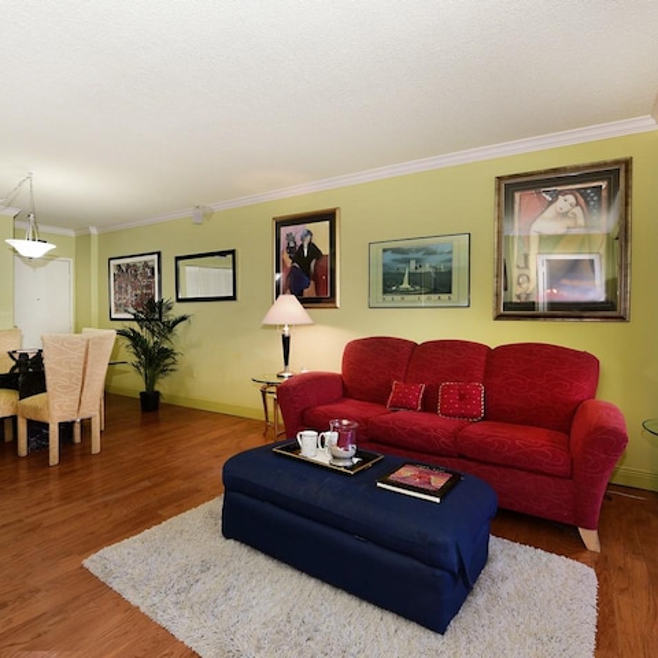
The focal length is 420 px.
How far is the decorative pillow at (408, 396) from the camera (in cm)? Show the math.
Endpoints: (388, 396), (423, 396)
Actual size ≈ 26.7 cm
Apparent size = 423 - 388 = 35 px
Depth = focal length · actual size / apparent size = 420 · 26.7 / 35 = 320.4 cm
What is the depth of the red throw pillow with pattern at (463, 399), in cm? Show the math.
Endpoints: (437, 402), (484, 402)
Actual size ≈ 33.7 cm
Apparent size = 484 - 437 = 47 px
Depth = focal length · actual size / apparent size = 420 · 33.7 / 47 = 301.1 cm
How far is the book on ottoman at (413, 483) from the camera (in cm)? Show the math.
Endpoints: (376, 484), (460, 477)
Actual size ≈ 38.5 cm
Apparent size = √((460 - 376)² + (484 - 477)²) = 84 px
Depth = focal length · actual size / apparent size = 420 · 38.5 / 84 = 192.5 cm
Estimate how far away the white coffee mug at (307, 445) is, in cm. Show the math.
Endpoints: (307, 429), (307, 457)
Actual size ≈ 14.6 cm
Apparent size = 457 - 429 = 28 px
Depth = focal length · actual size / apparent size = 420 · 14.6 / 28 = 219.0 cm
